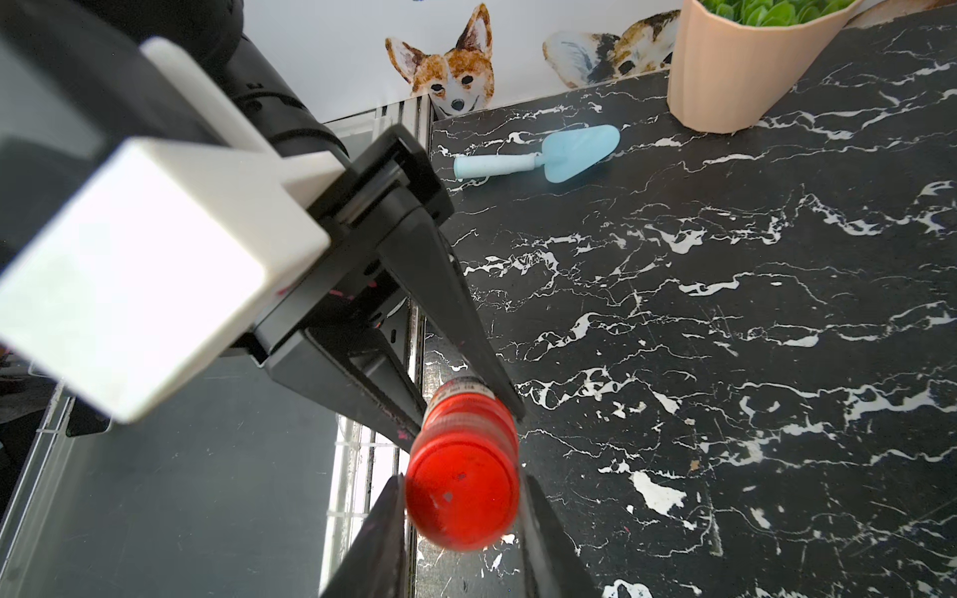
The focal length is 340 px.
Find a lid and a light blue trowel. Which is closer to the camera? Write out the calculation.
Lid: pixel (461, 492), depth ≈ 8.9 cm
Light blue trowel: pixel (545, 158), depth ≈ 41.8 cm
Compare the depths: 8.9 < 41.8
Closer to the camera: lid
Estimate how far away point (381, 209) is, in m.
0.108
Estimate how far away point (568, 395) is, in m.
0.331
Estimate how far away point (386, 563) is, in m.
0.063
